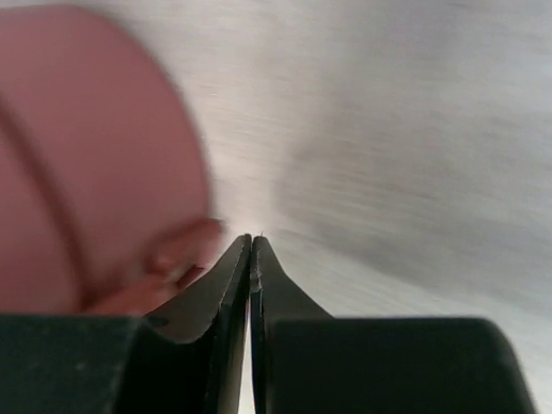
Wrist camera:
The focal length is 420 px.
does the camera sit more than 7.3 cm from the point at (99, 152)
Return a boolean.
True

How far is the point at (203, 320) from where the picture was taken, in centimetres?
7.6 cm.

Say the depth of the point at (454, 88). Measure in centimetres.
11.7 cm.

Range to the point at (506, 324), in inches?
5.5 in.

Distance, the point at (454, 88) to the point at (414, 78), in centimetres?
1.1 cm.

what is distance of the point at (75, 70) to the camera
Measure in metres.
0.125 m.

